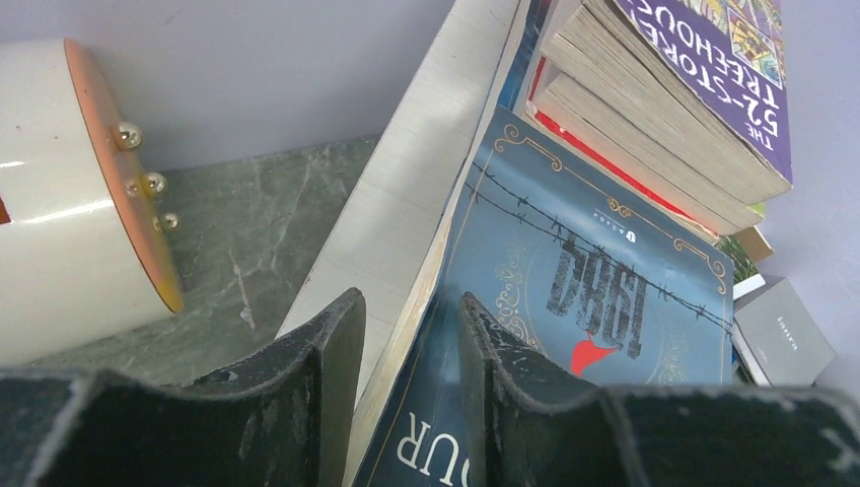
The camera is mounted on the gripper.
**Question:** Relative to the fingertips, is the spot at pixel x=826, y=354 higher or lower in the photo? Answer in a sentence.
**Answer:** In the photo, the spot at pixel x=826, y=354 appears lower than the fingertips.

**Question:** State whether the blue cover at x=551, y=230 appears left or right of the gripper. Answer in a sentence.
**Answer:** For alignment with the blue cover at x=551, y=230, the direction of travel is right.

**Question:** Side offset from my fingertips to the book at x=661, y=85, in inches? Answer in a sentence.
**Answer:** For the fingers to line up with the book at x=661, y=85, the hand should shift 4.0 in right.

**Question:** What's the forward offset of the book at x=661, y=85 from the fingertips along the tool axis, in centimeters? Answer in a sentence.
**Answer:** The along-axis distance from the fingertips to the book at x=661, y=85 works out to 8.5 cm.

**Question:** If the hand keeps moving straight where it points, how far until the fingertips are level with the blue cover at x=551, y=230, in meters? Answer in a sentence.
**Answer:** In the pointing direction, the distance still to close between the jaws and the blue cover at x=551, y=230 is 0.035 m.

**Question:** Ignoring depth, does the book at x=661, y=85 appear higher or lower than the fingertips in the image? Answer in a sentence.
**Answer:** In the image, the book at x=661, y=85 appears higher than the fingertips.

